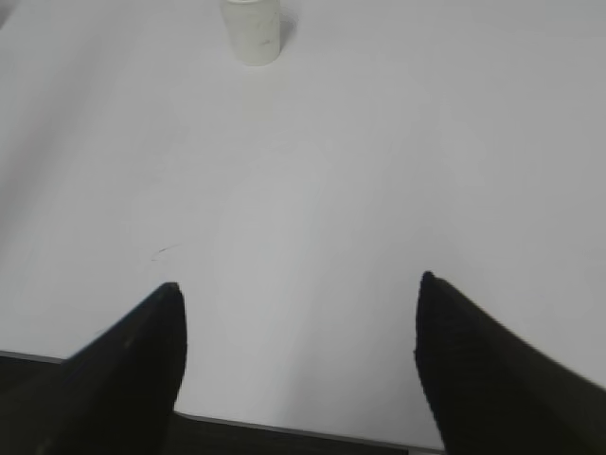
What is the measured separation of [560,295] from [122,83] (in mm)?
466

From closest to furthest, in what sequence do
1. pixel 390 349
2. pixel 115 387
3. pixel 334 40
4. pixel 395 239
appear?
pixel 115 387
pixel 390 349
pixel 395 239
pixel 334 40

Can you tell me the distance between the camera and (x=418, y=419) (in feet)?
1.015

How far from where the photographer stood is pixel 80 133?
18.38 inches

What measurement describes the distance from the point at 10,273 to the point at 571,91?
1.808 feet

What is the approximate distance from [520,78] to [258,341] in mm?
386

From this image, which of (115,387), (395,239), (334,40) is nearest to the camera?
(115,387)

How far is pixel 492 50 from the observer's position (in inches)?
20.63

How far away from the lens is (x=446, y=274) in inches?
14.50

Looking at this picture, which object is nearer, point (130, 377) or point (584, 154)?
point (130, 377)

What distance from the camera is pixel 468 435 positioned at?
90 mm

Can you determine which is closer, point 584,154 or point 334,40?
point 584,154

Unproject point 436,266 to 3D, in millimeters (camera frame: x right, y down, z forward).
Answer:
(105, 45, 372)

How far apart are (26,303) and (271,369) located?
0.199m

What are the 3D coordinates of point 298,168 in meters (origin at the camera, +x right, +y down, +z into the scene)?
(-0.006, -0.039, 0.435)

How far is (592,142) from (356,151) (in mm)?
222

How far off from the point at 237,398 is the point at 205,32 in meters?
0.421

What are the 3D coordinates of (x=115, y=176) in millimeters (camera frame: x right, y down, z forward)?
(-177, -31, 434)

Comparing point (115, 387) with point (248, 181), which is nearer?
point (115, 387)

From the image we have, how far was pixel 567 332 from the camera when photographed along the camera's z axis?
1.117 feet

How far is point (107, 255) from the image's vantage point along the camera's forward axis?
1.268 ft

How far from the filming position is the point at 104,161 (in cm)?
44.5

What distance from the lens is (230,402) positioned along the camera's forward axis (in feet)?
1.046
